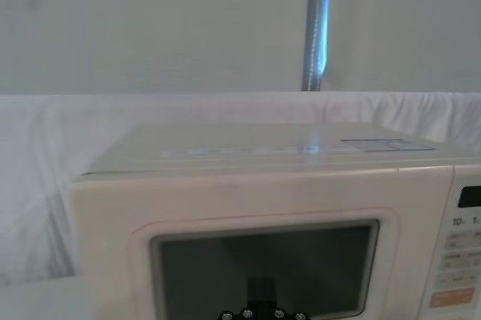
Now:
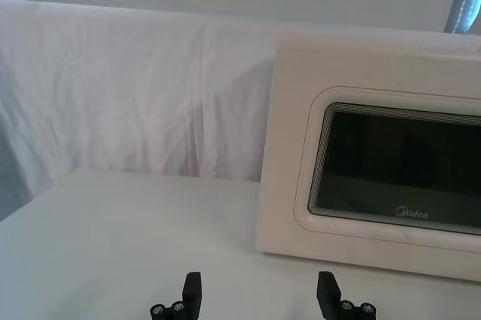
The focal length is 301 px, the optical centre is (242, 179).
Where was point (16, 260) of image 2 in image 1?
out of view
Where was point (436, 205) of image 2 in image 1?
[289, 301]
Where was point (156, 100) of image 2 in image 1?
out of view
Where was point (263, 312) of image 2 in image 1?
out of view
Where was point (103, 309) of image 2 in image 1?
out of view
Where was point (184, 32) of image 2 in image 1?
[19, 118]
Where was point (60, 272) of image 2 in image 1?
out of view
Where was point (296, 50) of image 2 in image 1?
[95, 194]
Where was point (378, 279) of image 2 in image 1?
out of view
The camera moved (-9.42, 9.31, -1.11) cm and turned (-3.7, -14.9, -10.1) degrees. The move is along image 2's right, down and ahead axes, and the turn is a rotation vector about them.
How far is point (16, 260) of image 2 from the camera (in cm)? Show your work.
Same point in image 1: out of view, so can't triangulate
Estimated depth ~ 34.5 cm
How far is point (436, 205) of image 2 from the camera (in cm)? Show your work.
Same point in image 1: (289, 301)
Lens distortion: small
Without the rotation = (289, 301) rotated by (3.7, 14.9, 10.1) degrees = (349, 300)
Parallax in y = 300 - 205 = 95 px
Pixels from centre = 300 - 179 = 121 px
Depth = (focal length * move down - pixels from centre * move ahead) / parallax = (301 * 9.31 - 121 * (-1.11)) / 95 = (2802.31 - (-134.31)) / 95 = 2936.62 / 95 = 30.9 cm
